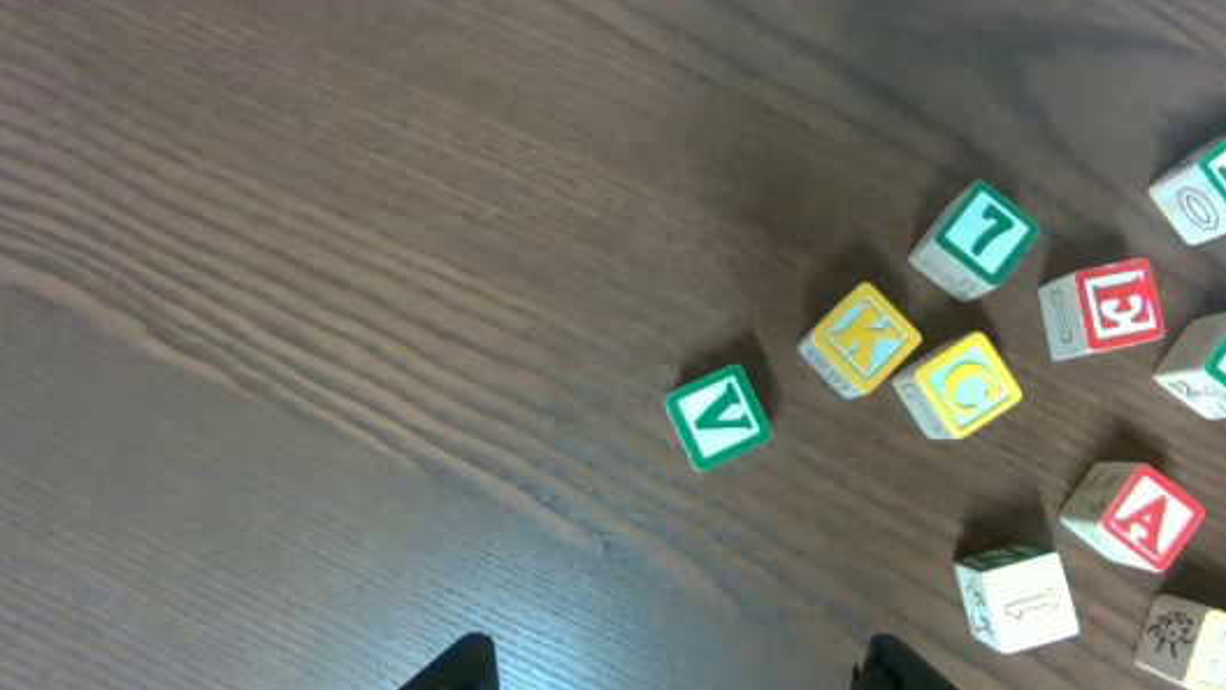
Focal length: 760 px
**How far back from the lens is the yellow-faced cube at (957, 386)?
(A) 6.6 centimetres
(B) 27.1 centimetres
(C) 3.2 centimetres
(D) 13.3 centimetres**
B

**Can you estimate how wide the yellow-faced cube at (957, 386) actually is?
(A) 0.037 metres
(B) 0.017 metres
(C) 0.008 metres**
A

